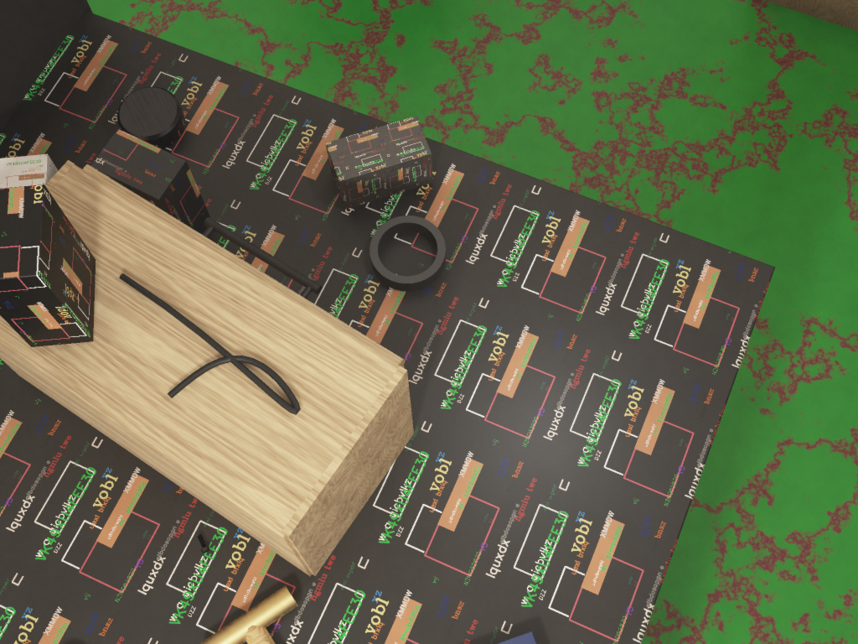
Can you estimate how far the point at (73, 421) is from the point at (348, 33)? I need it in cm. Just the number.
135
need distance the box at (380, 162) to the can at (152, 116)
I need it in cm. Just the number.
33
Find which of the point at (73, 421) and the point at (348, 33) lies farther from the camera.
point at (348, 33)
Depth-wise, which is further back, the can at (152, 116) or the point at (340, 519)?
can at (152, 116)
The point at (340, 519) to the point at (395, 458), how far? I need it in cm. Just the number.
12
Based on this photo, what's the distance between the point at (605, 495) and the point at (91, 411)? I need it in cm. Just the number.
59
